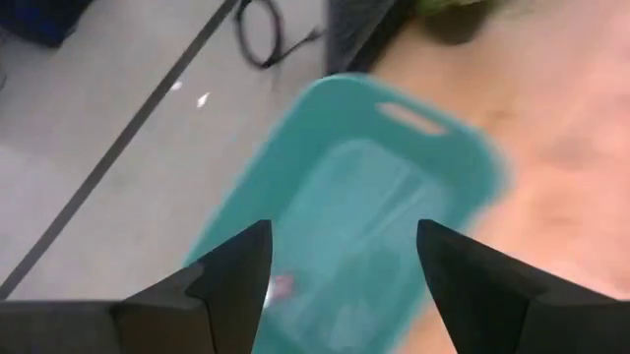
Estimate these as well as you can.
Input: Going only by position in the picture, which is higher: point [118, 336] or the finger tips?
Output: the finger tips
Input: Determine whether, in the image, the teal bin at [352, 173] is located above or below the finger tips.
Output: above
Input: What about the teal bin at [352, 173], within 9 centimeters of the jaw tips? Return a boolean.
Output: false
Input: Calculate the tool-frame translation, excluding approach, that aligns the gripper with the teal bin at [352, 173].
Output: 2.0 centimeters to the right, 3.4 centimeters down
